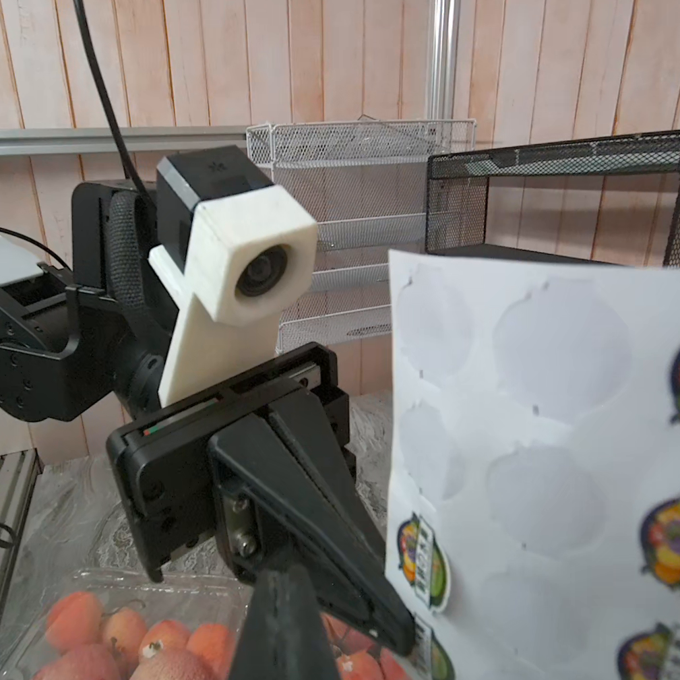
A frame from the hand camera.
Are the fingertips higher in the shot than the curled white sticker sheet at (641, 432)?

no

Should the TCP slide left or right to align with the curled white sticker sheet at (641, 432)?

right

